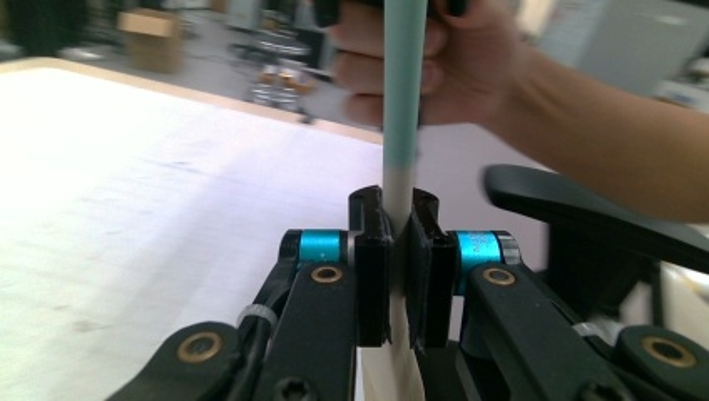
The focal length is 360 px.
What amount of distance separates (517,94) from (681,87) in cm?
430.2

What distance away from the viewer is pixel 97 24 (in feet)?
9.580

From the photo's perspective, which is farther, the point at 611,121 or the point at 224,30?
the point at 224,30

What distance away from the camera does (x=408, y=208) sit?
3.55 inches

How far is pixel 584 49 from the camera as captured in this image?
3491 mm

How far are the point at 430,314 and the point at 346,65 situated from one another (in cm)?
12.1

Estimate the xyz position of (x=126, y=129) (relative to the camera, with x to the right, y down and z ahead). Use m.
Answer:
(-0.255, -0.079, 0.403)

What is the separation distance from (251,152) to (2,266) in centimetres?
24.0

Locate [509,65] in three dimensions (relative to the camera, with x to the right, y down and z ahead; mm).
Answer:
(86, -75, 202)

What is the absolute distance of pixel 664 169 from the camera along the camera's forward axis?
25.2 cm

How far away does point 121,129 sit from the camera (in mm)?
400

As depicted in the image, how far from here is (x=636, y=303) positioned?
1.315ft

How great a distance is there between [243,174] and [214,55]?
3.412 meters

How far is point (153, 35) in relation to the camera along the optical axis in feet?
8.162

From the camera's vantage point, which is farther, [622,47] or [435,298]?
[622,47]

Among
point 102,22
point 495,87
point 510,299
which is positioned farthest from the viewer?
point 102,22

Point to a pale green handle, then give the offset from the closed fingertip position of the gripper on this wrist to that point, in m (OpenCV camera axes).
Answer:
[405,82], offset (0.001, -0.031, -0.040)

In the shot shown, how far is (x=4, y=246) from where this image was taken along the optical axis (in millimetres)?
230
